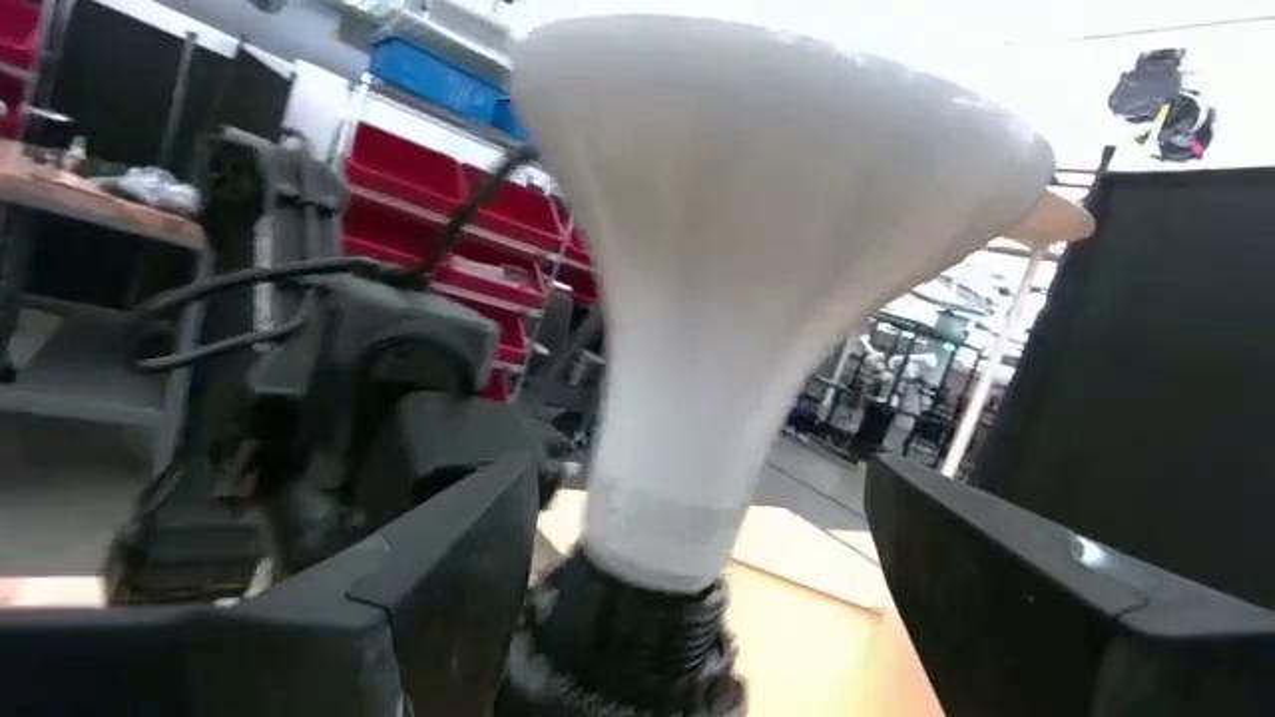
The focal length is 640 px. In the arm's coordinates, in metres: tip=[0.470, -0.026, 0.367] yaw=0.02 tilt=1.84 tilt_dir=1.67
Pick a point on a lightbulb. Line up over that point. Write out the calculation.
Lightbulb: pixel (758, 259)
Where the gripper would land: (703, 470)
Error right in the picture ≈ 0.000 m
Error up in the picture ≈ 0.001 m
Picture right, in the arm's axes = (cos(yaw), sin(yaw)) = (cos(0.02), sin(0.02)) = (1.000, 0.020)
Picture up, in the arm's axes = (-sin(yaw), cos(yaw)) = (-0.020, 1.000)
Move = error right × picture right + error up × picture up = 0.000 × (1.000, 0.020) + 0.001 × (-0.020, 1.000) = (0.000, 0.001) m
Target = tip + move = (0.470, -0.026) + (0.000, 0.001) = (0.470, -0.025) m
Distance to move = √(0.000² + 0.001²) = 0.001 m
Lined up before the move (within 0.02 m)? 0.001 < 0.02, so yes
